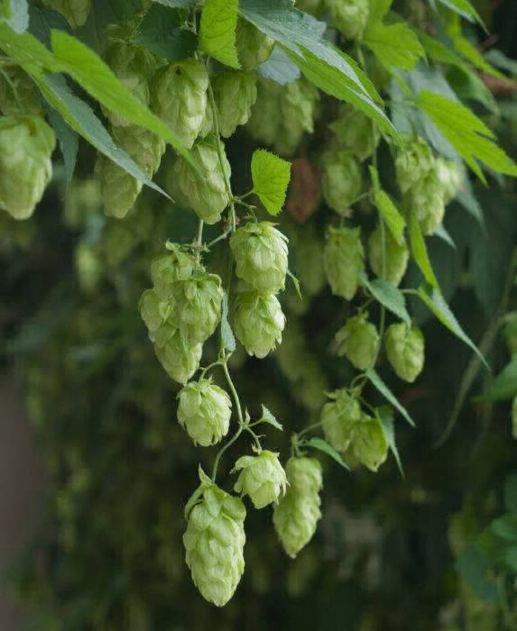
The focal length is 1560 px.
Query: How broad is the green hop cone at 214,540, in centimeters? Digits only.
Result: 2.2
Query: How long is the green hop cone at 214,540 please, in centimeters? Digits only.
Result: 4.8
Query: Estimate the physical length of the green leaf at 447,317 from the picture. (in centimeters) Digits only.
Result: 4.5
